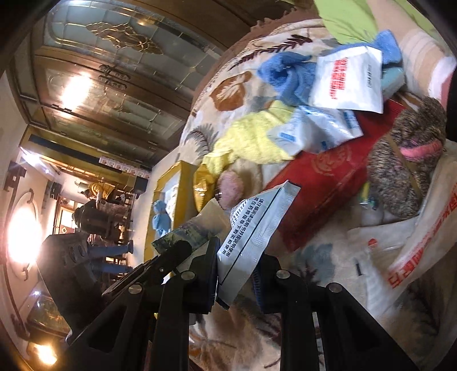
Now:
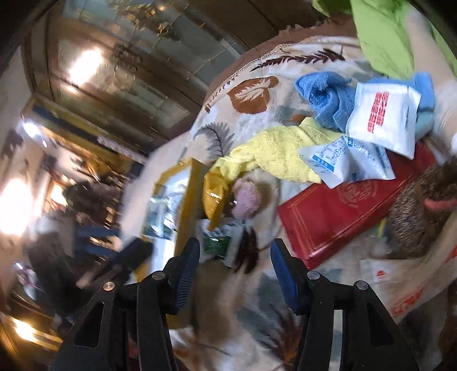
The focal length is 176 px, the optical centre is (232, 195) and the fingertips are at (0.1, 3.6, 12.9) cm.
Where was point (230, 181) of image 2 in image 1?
[216, 175]
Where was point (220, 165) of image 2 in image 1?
[206, 162]
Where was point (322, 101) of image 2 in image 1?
[284, 82]
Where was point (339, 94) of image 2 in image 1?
[299, 71]
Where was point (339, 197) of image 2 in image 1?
[314, 169]
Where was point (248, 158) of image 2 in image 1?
[226, 150]
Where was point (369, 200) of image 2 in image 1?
[345, 165]
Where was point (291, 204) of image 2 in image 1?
[272, 186]
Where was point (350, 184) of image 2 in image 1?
[323, 153]
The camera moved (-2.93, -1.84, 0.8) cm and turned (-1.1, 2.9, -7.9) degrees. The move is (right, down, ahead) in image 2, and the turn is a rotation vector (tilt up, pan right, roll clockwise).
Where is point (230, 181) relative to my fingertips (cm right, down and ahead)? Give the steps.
Same point in image 1: (216, 175)
Lens distortion: small
With the camera's turn undone = (216, 175) rotated by (1.1, -2.9, 7.9) degrees = (210, 169)
Parallax in x = 210 − 230 = -20 px
Pixels from centre = 210 − 232 = -22 px
Depth = (focal length × move right − pixels from centre × move ahead) / parallax = (176 × (-2.93) − (-22) × 0.8) / (-20) = (-515.68 − (-17.6)) / (-20) = -498.08 / (-20) = 24.9 cm
Right of the camera = (x − centre x) × depth / focal length = (230 − 232) × 24.9 / 176 = -0.3 cm
Down from the camera = (y − centre y) × depth / focal length = (181 − 195) × 24.9 / 176 = -2.0 cm
From the fingertips = (right, down, depth) − fingertips = (-0.3, -2.0, 24.9) − (0.1, 3.6, 12.9) = (-0.4, -5.6, 12.0) cm
Between the fingers? no
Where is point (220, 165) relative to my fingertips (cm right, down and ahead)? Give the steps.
Same point in image 1: (206, 162)
Lens distortion: small
With the camera's turn undone = (206, 162) rotated by (1.1, -2.9, 7.9) degrees = (202, 154)
Parallax in x = 202 − 220 = -18 px
Pixels from centre = 202 − 232 = -30 px
Depth = (focal length × move right − pixels from centre × move ahead) / parallax = (176 × (-2.93) − (-30) × 0.8) / (-18) = (-515.68 − (-24)) / (-18) = -491.68 / (-18) = 27.3 cm
Right of the camera ≈ -1.9 cm
Down from the camera ≈ -4.8 cm
From the fingertips = (right, down, depth) − fingertips = (-1.9, -4.8, 27.3) − (0.1, 3.6, 12.9) = (-2.0, -8.4, 14.4) cm
Between the fingers? no
